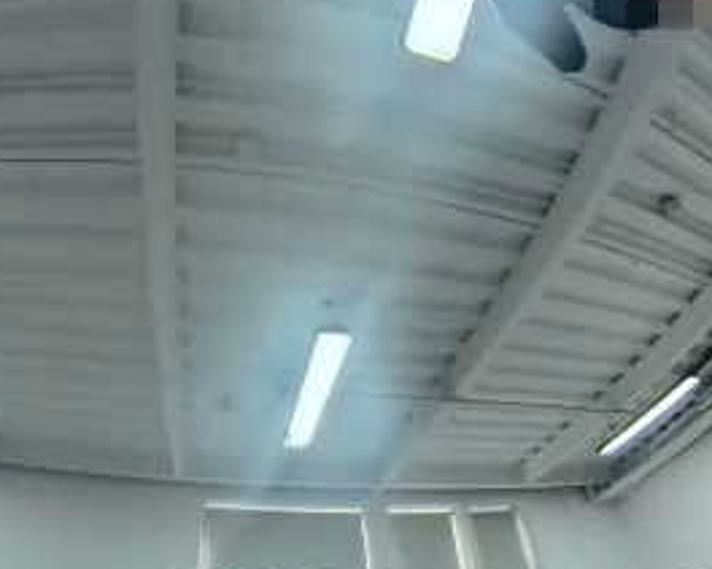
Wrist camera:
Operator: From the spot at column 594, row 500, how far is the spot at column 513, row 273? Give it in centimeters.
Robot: 401.7
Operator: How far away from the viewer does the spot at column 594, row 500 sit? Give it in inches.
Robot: 174.7
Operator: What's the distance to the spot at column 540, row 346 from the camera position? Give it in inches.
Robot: 113.4
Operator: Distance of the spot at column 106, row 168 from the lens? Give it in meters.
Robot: 1.585
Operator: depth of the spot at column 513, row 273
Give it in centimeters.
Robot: 235.7
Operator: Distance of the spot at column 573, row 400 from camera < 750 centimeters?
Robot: yes
